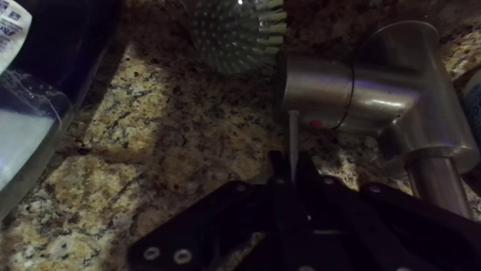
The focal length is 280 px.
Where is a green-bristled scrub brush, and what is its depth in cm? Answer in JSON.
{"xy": [233, 41], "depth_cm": 17.9}
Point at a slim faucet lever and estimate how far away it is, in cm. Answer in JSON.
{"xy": [294, 137], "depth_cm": 15.7}
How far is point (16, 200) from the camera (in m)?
0.151
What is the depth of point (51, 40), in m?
0.142
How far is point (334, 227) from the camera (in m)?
0.102
